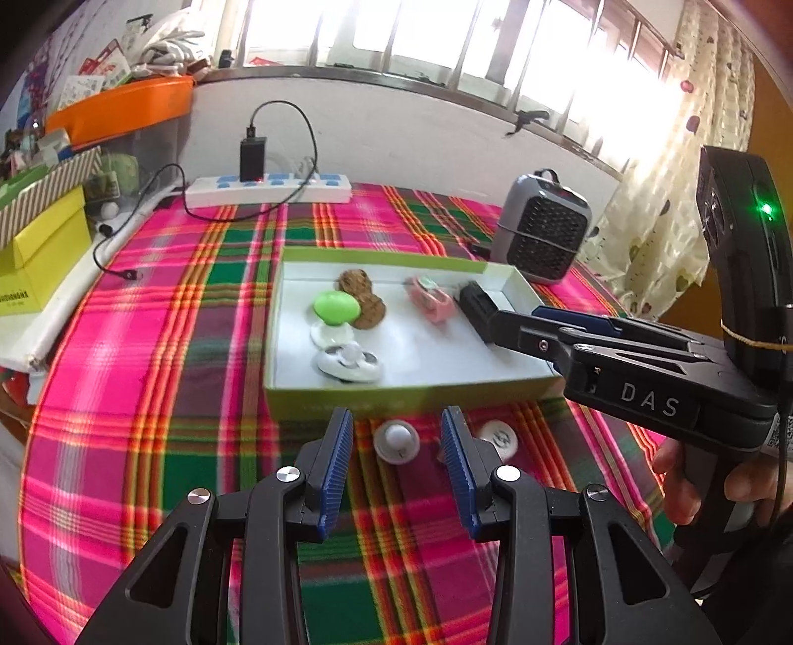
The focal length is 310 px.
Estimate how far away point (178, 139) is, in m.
0.389
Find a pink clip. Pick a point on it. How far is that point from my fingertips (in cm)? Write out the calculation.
Where the fingertips would meet: pixel (395, 417), depth ≈ 13.1 cm
Pink clip: pixel (433, 303), depth ≈ 25.8 cm
Ahead = object depth - fingertip depth = 25.8 - 13.1 = 12.7 cm
Right of the fingertips ≈ 3.2 cm
Down from the fingertips ≈ -6.4 cm
Distance = √(ahead² + right² + down²) = √(12.7² + 3.2² + (-6.4)²) = 14.6 cm
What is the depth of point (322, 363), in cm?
18.4
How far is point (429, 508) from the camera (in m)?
0.155
